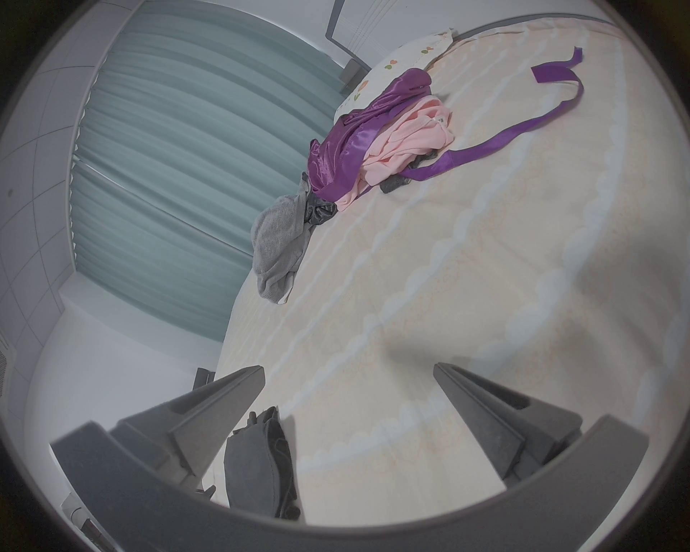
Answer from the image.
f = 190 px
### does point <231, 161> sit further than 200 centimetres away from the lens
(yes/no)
no

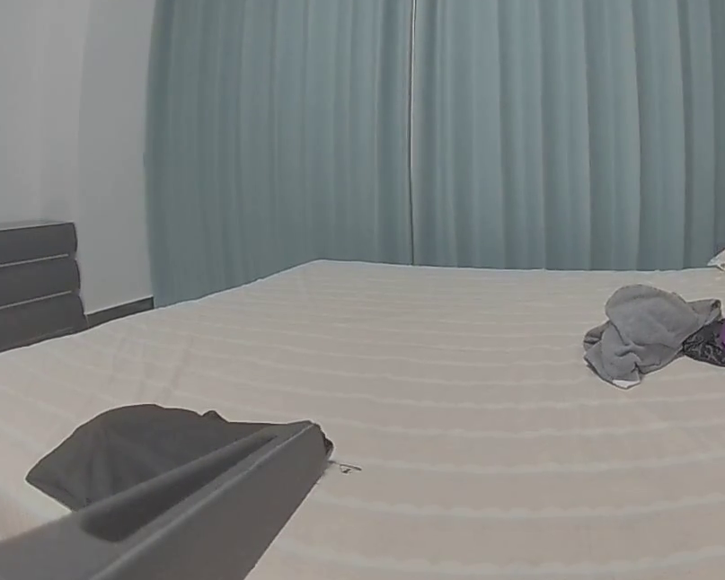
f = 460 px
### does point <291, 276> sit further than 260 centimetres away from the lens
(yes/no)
no

